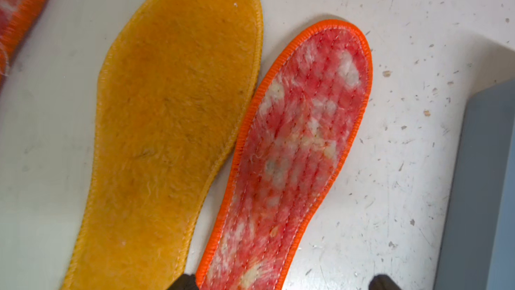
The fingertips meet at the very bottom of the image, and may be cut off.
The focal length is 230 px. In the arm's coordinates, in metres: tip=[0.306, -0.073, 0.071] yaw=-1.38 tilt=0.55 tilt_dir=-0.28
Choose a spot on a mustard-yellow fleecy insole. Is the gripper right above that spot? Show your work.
Mustard-yellow fleecy insole: at (167, 147)
Where the gripper would land: (260, 237)
Offset right in the image ≈ -0.055 m
Offset up in the image ≈ 0.054 m
Image right, in the arm's axes = (cos(yaw), sin(yaw)) = (cos(-1.38), sin(-1.38)) = (0.190, -0.982)
Image up, in the arm's axes = (-sin(yaw), cos(yaw)) = (0.982, 0.190)
Move = offset right · image right + offset up · image up = -0.055 · (0.190, -0.982) + 0.054 · (0.982, 0.190) = (0.043, 0.064) m
Target = tip + move = (0.306, -0.073) + (0.043, 0.064) = (0.349, -0.009) m
Distance to move = √(0.043² + 0.064²) = 0.077 m
Lined up (within 0.02 m)? 0.077 ≥ 0.02, so no
